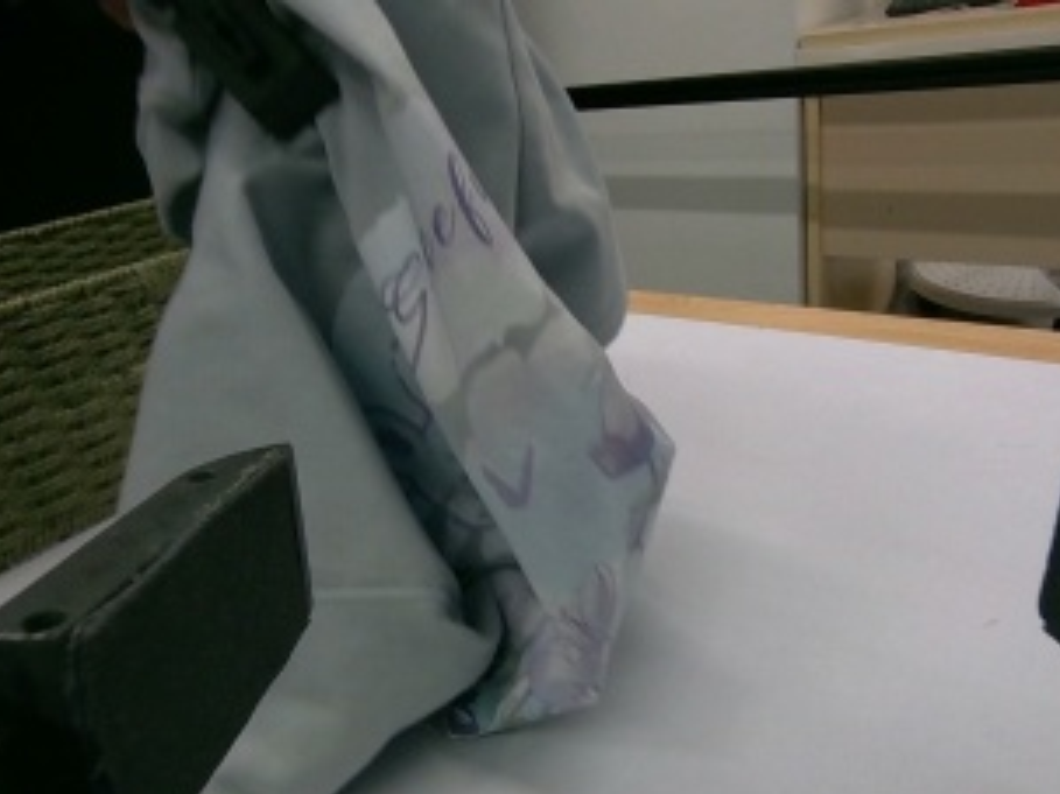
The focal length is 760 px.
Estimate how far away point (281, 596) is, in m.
0.086
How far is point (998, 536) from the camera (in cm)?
30.1
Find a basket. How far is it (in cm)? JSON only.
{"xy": [8, 320], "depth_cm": 35.9}
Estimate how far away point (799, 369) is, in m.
0.454
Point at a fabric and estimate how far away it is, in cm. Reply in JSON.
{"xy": [320, 320], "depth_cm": 21.7}
